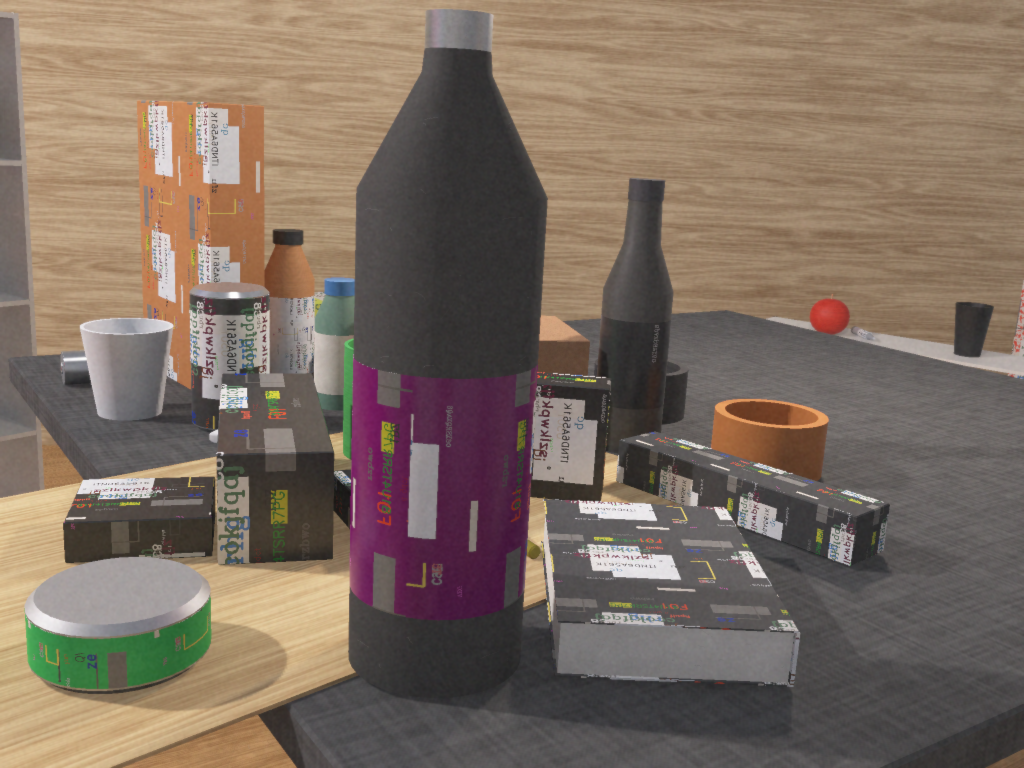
Of the point at (x=123, y=606) and the box at (x=273, y=471), the one in front from the camera's view is the point at (x=123, y=606).
Going straight from the can at (x=118, y=625) to the box at (x=273, y=471) covers 16.1 cm.
Comparing how far the bottle at (x=637, y=319) and the point at (x=172, y=18) are from the camera, the nearer is the bottle at (x=637, y=319).
From the look of it, the can at (x=118, y=625) is 47.5 cm from the camera.
Of the point at (x=330, y=135) and the point at (x=255, y=703), the one farther from the camera is the point at (x=330, y=135).
